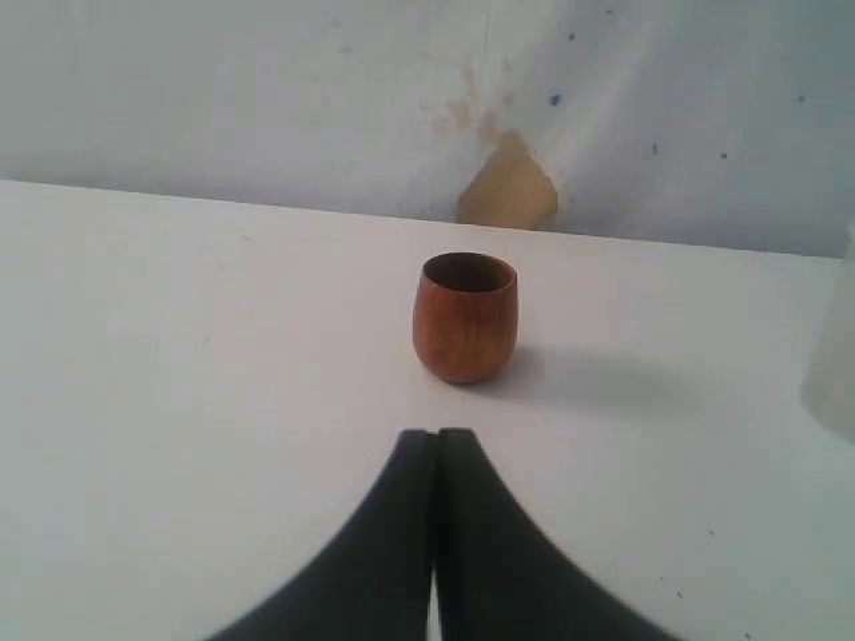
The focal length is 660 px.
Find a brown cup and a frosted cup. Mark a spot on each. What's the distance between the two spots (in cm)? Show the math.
Brown cup: pixel (464, 314), depth: about 42.2 cm
Frosted cup: pixel (830, 383), depth: about 43.7 cm
Difference across the image: about 24.6 cm
Depth difference = 43.7 - 42.2 = 1.5 cm
Straight-line distance = sqrt(difference across the image^2 + depth difference^2) = sqrt(24.6^2 + 1.5^2) = 24.6 cm
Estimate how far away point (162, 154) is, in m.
0.77
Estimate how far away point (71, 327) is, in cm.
49.9
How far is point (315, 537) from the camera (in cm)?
33.4
